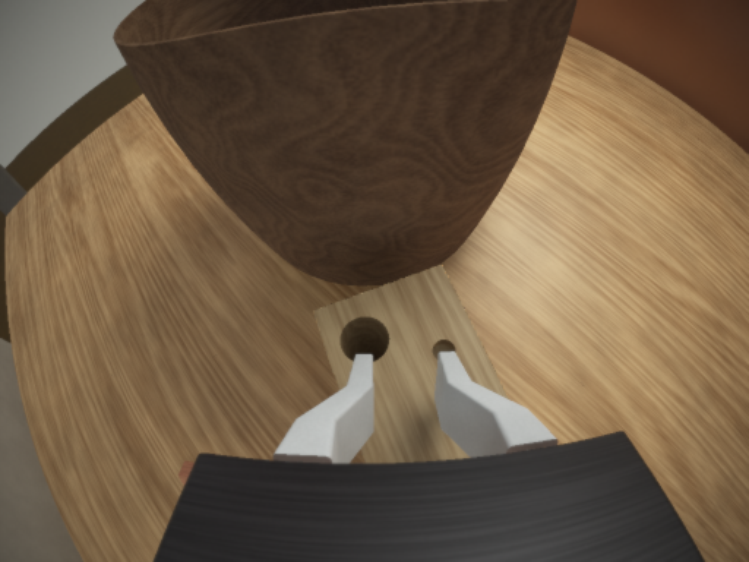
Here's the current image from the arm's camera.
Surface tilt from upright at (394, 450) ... 90 deg
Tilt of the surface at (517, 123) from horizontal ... 85 deg
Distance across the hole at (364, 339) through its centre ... 2 cm
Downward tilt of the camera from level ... 62 deg
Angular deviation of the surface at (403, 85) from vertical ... 1 deg
